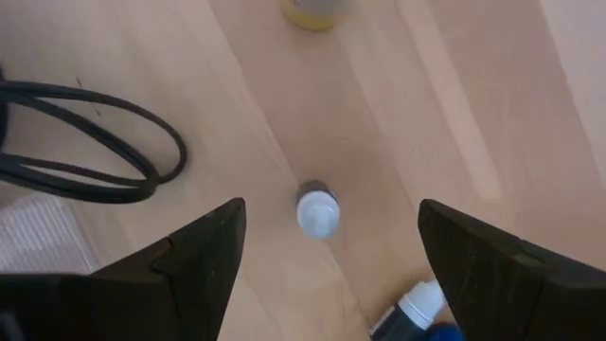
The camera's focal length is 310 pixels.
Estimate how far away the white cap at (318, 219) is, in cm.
12.3
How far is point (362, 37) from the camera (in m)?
0.146
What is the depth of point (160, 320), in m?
0.061
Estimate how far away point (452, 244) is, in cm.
8.6
